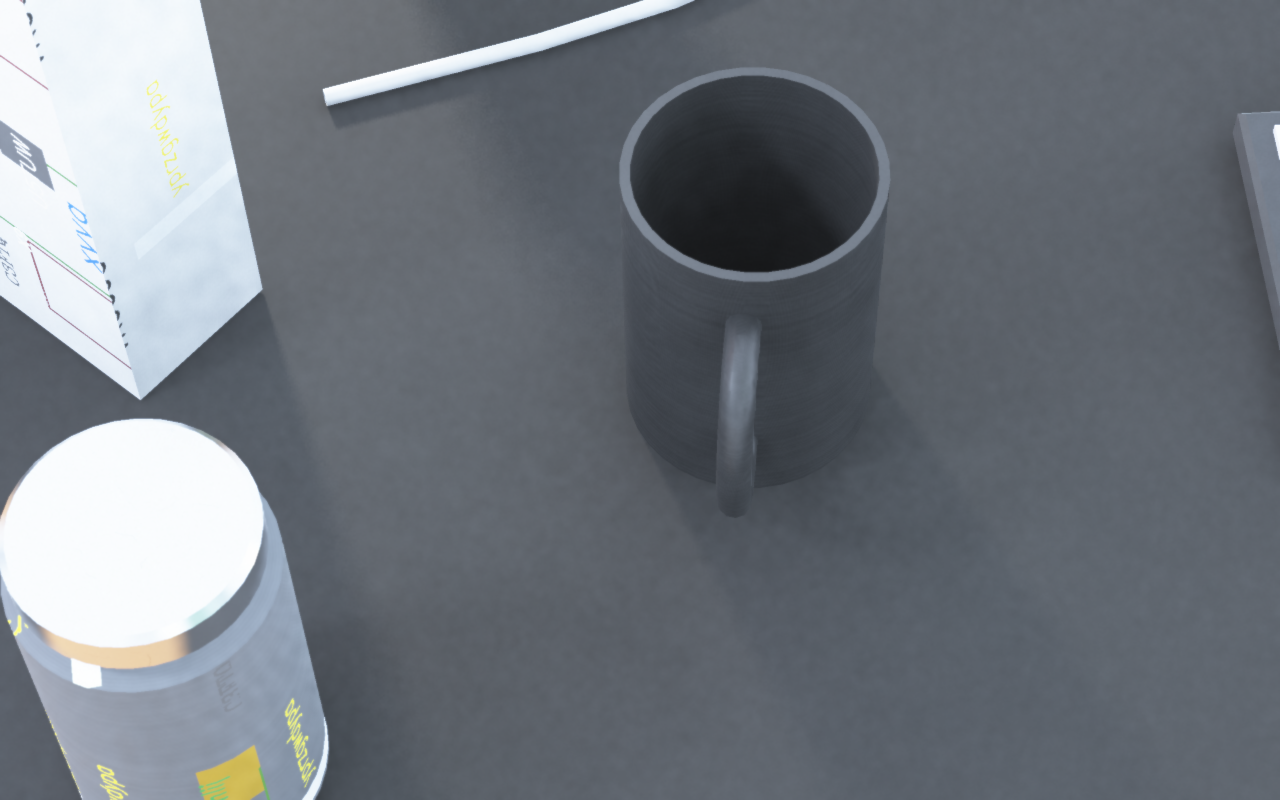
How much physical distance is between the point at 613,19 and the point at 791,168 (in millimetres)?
139

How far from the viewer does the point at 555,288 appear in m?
0.890

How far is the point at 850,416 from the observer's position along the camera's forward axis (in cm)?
84.2

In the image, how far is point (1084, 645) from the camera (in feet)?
2.681

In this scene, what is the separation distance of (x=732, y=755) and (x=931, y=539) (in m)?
0.093

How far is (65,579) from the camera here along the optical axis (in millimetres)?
682

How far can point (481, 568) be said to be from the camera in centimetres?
83.4

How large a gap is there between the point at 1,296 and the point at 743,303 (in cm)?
26.1

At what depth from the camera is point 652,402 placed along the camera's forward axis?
2.738 ft

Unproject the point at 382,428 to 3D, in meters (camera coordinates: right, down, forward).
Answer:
(-0.079, 0.009, 0.862)

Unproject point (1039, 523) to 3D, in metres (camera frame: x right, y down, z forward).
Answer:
(0.119, 0.037, 0.840)

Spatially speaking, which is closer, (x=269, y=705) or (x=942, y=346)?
(x=269, y=705)

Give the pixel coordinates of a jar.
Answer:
(161, 619)

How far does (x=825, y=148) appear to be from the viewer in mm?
814

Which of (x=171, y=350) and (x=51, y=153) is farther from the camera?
(x=171, y=350)

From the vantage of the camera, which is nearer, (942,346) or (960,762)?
(960,762)

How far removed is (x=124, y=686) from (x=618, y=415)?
0.730 ft

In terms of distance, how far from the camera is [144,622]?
67.5cm
